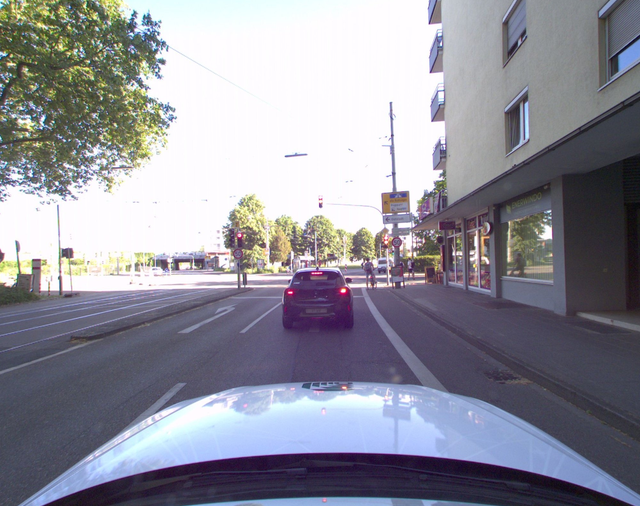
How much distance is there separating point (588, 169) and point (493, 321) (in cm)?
381

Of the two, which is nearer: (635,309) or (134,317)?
(635,309)

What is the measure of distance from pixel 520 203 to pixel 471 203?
5.14ft

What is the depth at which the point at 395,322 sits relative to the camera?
25.5 ft

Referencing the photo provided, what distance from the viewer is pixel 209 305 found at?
11.8m

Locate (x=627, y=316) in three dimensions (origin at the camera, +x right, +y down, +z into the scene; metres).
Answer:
(6.08, 1.25, 6.03)

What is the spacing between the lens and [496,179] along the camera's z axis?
7128mm

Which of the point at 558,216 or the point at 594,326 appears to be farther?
the point at 558,216

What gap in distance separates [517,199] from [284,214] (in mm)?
70185

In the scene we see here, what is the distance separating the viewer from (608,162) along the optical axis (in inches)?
247

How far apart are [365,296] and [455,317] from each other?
654 cm

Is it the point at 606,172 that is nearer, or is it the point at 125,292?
the point at 606,172

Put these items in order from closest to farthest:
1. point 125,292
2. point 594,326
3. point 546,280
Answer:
point 594,326, point 546,280, point 125,292

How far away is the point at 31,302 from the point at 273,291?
40.2ft

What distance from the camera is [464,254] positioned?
13.7 meters

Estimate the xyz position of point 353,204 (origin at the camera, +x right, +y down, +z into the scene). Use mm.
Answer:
(2288, -3168, 20911)

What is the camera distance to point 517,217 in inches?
369

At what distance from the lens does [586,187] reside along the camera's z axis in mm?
6969

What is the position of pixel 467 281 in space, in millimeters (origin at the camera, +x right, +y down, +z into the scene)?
(6460, 1234, 13486)

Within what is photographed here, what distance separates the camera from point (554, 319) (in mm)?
6630

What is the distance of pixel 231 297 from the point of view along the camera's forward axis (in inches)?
566

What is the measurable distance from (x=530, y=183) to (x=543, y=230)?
2021 mm

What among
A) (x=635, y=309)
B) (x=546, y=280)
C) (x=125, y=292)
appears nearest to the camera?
(x=635, y=309)
